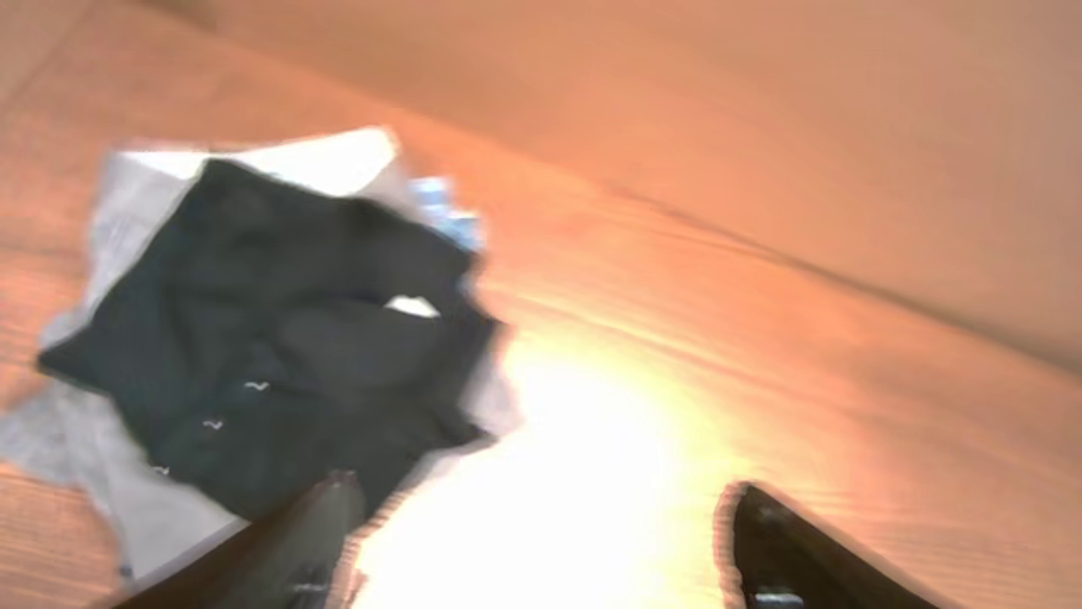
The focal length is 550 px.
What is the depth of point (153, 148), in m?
0.469
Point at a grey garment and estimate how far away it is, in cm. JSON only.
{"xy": [65, 440], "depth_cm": 33.4}
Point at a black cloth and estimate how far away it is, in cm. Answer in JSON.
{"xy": [279, 381], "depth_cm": 33.2}
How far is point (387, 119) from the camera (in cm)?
55.3
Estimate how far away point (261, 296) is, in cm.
32.0
